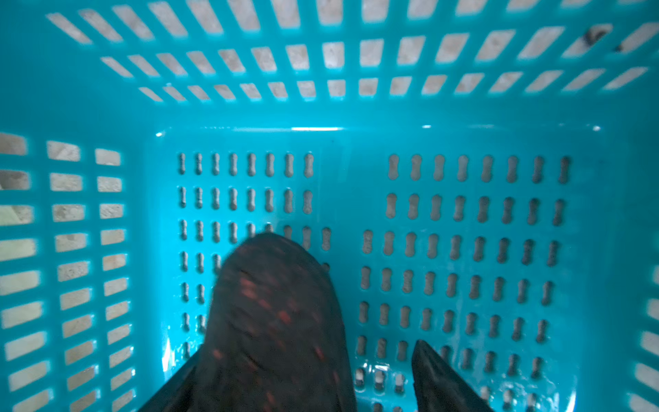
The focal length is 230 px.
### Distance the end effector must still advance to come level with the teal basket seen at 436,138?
0.045 meters.

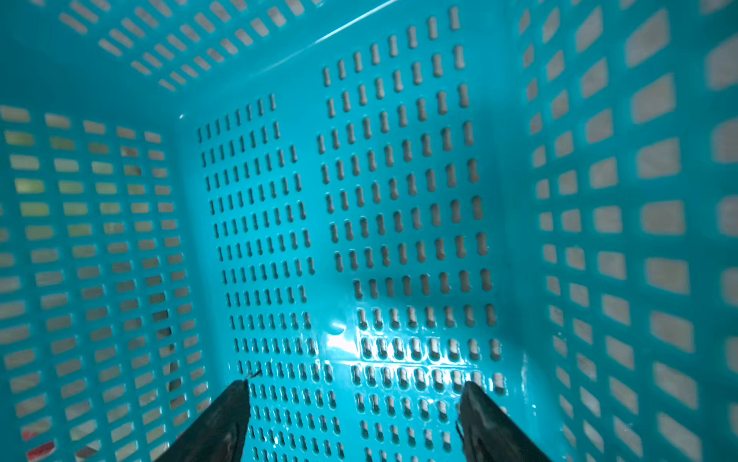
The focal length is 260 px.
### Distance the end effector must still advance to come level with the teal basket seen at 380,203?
0.066 meters.

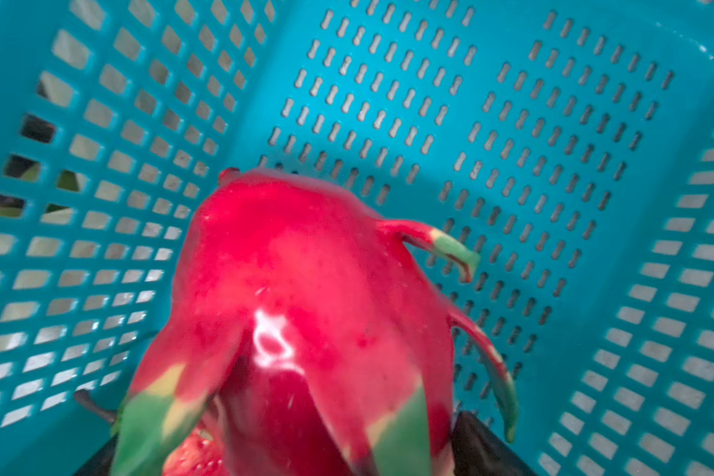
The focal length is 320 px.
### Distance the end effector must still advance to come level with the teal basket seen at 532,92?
0.113 meters.

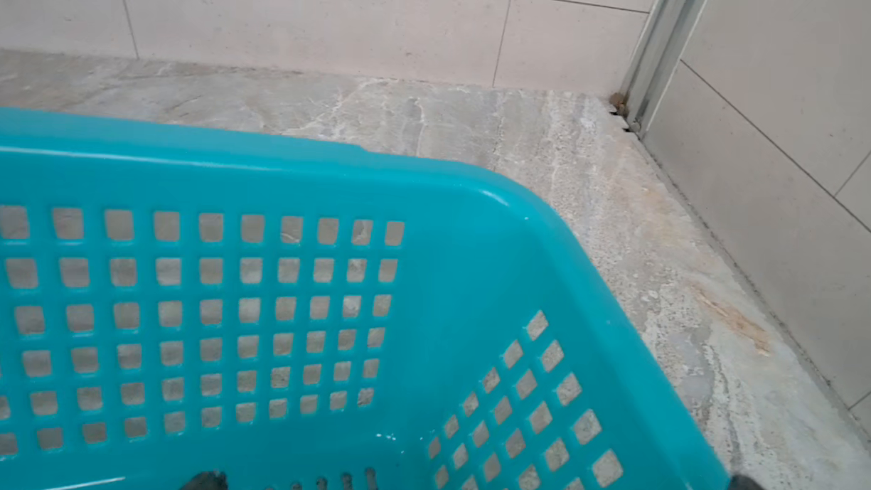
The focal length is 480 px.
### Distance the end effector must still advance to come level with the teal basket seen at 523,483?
0.062 meters.

